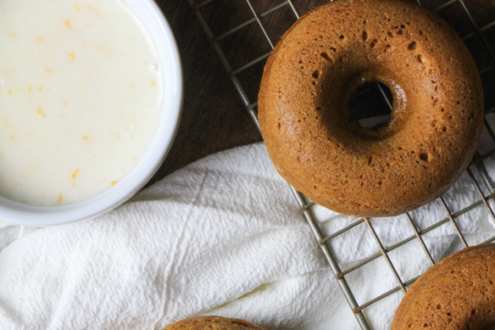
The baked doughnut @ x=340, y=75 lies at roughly 13.8 inches from the camera.
